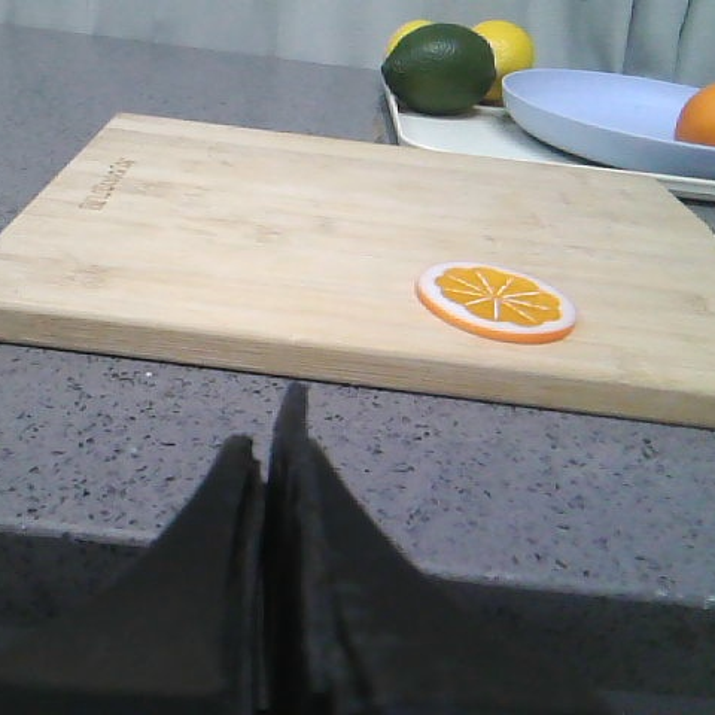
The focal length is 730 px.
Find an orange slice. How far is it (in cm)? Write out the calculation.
Position in the image: (501, 304)
Opposite edges: (417, 283), (574, 322)
Size in the image = √((574 - 417)² + (322 - 283)²) = 162 px
True size ≈ 5.7 cm
Depth = focal length · true size / size in the image = 730 · 5.7 / 162 = 25.7 cm
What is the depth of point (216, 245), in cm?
30.0
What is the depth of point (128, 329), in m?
0.245
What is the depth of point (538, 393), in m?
0.247
